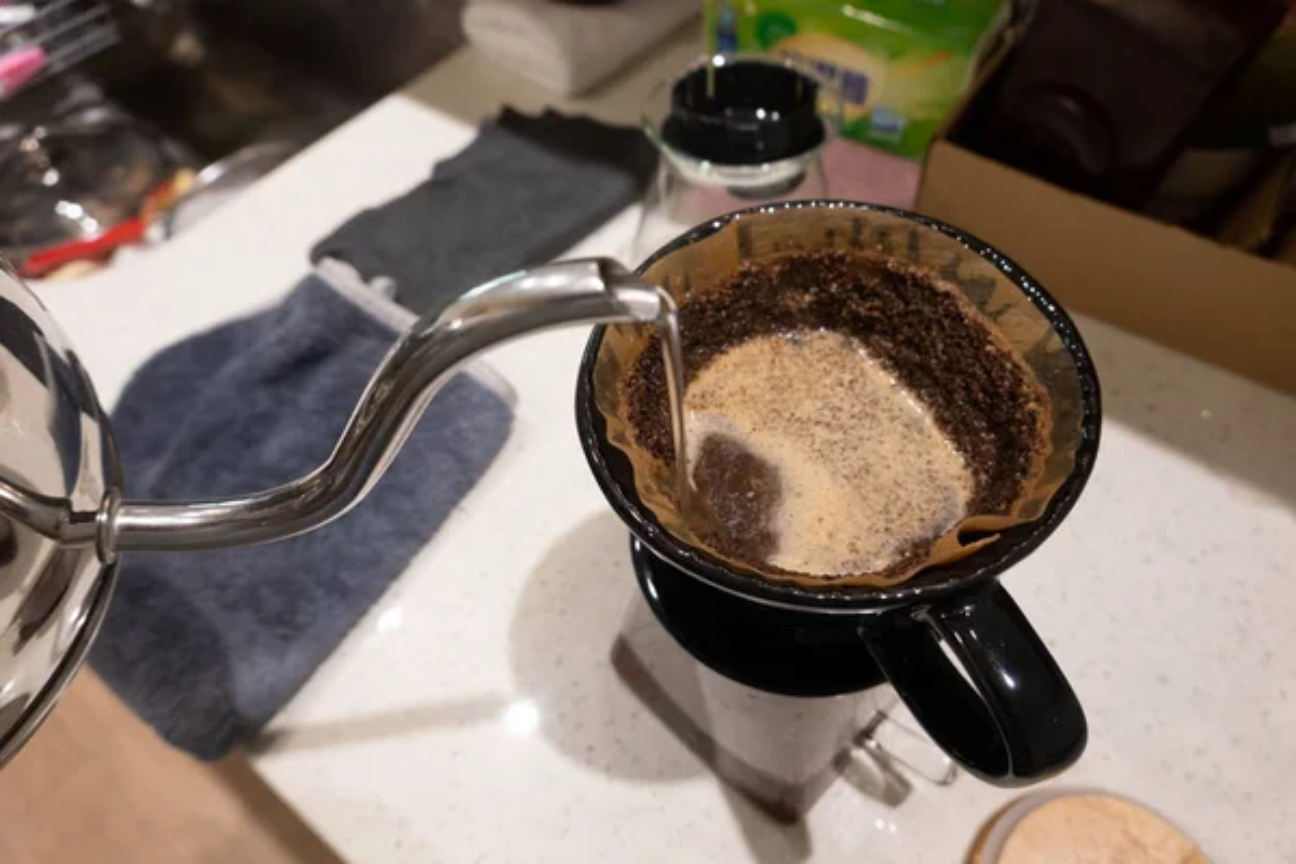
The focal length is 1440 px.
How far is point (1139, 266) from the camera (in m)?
0.472
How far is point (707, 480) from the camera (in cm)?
37.9
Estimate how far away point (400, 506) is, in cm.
45.1
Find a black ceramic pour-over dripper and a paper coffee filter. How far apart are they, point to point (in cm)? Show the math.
Black ceramic pour-over dripper: pixel (940, 603), depth ≈ 31.9 cm
Paper coffee filter: pixel (884, 240), depth ≈ 38.4 cm
Difference in the image plane ≈ 8.9 cm
Depth difference = 38.4 - 31.9 = 6.5 cm
Distance = √(difference in the image plane² + depth difference²) = √(8.9² + 6.5²) = 11.0 cm
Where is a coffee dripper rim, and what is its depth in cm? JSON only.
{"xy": [849, 597], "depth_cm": 31.7}
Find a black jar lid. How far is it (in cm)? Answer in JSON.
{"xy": [744, 113], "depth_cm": 48.0}
